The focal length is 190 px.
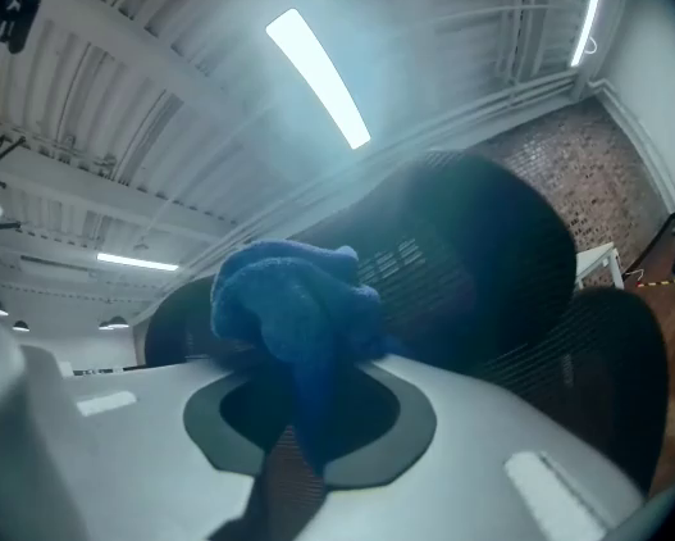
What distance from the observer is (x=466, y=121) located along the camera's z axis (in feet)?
5.066

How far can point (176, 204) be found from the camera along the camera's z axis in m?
1.930

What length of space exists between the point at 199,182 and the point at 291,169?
1.165m

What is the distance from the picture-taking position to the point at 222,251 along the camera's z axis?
9.214 ft

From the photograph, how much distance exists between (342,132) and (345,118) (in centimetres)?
12.9

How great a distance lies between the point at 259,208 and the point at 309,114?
1.663 meters

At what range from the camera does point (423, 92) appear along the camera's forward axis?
1.387 metres

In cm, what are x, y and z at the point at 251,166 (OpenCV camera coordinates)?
(-98.6, -120.9, 191.0)

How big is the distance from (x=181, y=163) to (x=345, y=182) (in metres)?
1.871

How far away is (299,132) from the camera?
1.685 meters

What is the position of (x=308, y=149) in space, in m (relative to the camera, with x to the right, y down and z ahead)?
(-0.316, -1.385, 1.941)

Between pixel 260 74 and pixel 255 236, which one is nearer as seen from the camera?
pixel 260 74

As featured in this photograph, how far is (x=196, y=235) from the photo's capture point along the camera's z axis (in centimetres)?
227.3

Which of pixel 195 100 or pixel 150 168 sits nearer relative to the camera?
pixel 195 100

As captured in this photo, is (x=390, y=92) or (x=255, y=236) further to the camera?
(x=255, y=236)

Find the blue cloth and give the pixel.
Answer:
(288,309)

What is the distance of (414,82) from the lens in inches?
52.97

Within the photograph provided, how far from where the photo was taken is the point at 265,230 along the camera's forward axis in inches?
106.56
